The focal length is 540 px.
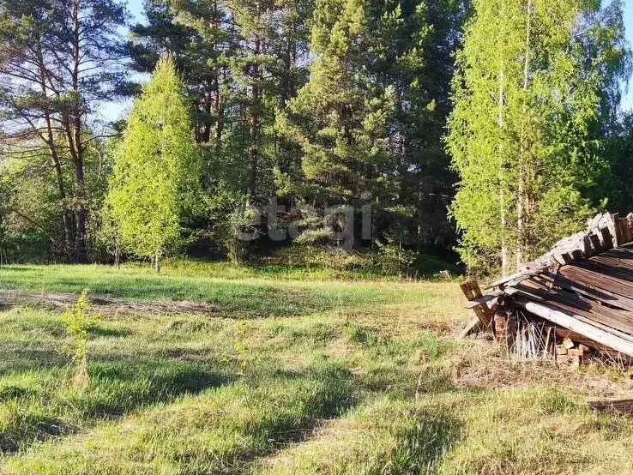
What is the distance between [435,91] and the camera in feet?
91.5

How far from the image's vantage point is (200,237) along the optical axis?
93.2 ft

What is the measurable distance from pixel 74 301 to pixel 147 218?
11.7 metres

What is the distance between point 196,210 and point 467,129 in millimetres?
15473

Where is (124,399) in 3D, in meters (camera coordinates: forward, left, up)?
(6.06, 2.15, -1.82)

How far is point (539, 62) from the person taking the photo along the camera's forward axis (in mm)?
15592

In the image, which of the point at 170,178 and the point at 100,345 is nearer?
the point at 100,345

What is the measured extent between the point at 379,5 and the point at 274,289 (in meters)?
16.9

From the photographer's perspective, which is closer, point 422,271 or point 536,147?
point 536,147

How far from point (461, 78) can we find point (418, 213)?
1069 cm

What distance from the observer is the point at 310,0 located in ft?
93.5

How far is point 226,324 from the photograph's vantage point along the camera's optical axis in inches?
435

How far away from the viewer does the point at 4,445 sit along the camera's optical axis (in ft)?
15.4

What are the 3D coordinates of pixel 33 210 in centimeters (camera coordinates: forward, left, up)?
(3028, 1615, 155)

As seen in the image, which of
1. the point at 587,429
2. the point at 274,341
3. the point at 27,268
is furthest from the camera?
the point at 27,268

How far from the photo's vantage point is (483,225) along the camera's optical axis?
1603cm

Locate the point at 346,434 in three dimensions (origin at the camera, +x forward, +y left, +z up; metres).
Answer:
(5.30, -0.29, -1.90)

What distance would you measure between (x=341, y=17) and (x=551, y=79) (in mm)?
13013

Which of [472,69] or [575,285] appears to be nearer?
[575,285]

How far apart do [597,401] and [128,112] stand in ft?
92.1

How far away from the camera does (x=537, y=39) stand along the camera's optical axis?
1551 centimetres

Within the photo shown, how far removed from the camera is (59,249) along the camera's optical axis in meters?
31.5

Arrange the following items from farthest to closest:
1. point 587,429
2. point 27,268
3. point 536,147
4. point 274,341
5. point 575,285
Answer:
point 27,268, point 536,147, point 274,341, point 575,285, point 587,429
